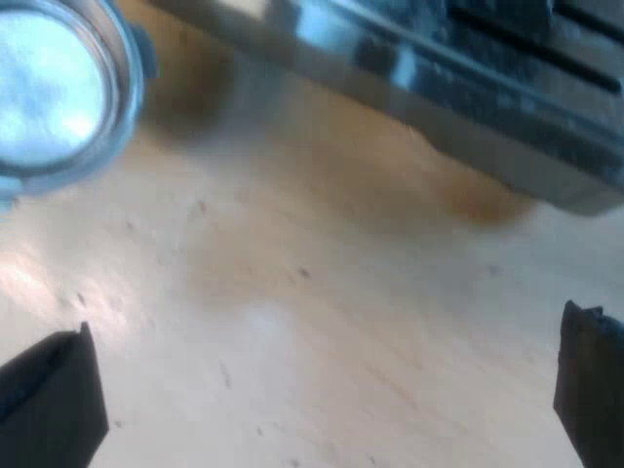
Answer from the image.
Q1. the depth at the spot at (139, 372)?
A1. Around 10.4 inches

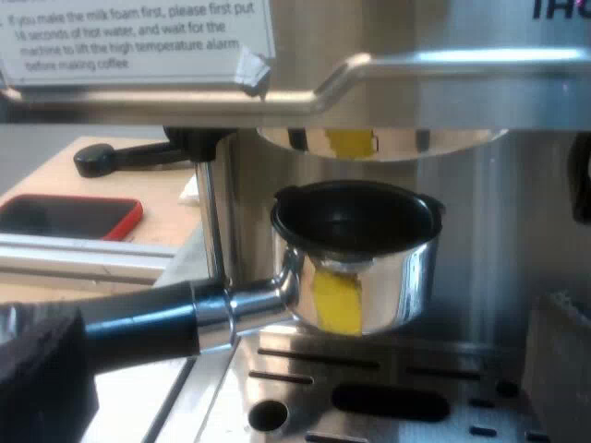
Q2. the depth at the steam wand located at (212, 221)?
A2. Around 11.0 inches

